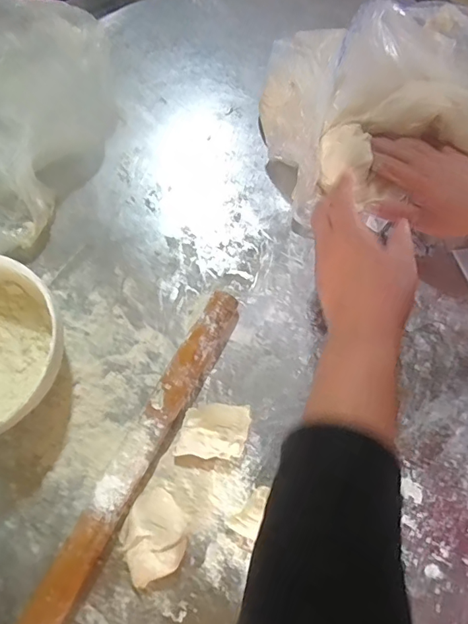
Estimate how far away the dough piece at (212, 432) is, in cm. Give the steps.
Opposite edges: (179, 432), (248, 432)
Actual span ≈ 6.3 cm
Span in pixels = 248 − 179 = 69 px
Focal length ≈ 460 px
Distance from the camera = focal length × actual span / span in pixels = 460 × 6.3 / 69 = 42.0 cm
